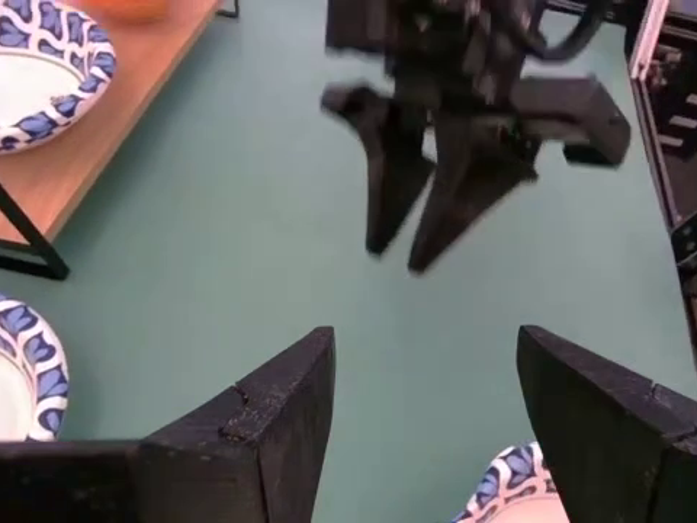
Input: After going 0.1 m forward, am I still short of the shelf board at (50, 173)? Reply YES or NO.
Output: YES
Input: Does the end effector need a leftward or rightward shift to align with the shelf board at (50, 173)?
Output: Left
